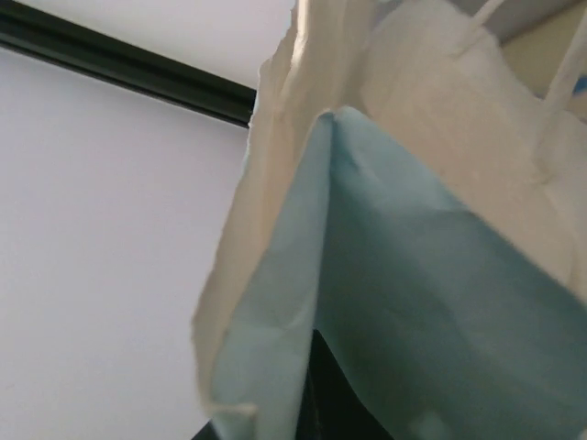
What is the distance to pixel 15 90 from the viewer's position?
294 millimetres

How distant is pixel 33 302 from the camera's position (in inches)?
11.62

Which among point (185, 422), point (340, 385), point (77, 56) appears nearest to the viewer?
point (340, 385)

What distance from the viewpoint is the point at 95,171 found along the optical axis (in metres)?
0.31

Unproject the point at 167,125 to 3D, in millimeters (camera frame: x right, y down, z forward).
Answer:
(-119, -91, 336)

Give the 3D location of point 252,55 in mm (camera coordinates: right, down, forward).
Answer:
(-34, -136, 291)

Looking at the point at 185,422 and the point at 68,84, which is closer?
the point at 68,84

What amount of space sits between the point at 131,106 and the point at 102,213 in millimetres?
100

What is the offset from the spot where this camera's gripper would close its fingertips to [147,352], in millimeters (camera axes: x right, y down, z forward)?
(-134, 85, 228)

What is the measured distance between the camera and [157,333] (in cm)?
32.7

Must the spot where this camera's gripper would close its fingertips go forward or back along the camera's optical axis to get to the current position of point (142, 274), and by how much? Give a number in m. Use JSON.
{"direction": "forward", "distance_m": 0.229}

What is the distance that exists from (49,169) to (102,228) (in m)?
0.07

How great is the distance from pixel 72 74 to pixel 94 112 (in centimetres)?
3.6

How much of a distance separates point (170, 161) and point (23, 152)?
116 mm

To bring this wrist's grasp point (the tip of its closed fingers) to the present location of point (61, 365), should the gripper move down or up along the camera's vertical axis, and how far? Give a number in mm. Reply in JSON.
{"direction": "down", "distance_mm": 88}

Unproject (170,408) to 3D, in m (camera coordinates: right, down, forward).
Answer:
(-0.115, 0.172, 0.329)

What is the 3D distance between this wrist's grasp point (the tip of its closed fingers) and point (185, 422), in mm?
301

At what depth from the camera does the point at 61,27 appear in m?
0.29

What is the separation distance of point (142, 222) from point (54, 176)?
8.0cm

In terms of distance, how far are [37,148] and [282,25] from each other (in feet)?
0.74

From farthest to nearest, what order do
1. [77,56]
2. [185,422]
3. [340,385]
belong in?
[185,422]
[77,56]
[340,385]

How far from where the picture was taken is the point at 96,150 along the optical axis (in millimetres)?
315

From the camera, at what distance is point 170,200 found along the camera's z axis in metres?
0.34

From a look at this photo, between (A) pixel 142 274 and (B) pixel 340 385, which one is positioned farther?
(A) pixel 142 274

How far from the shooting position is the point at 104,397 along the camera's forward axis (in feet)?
1.02

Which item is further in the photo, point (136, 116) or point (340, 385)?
point (136, 116)

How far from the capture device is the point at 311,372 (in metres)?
0.07
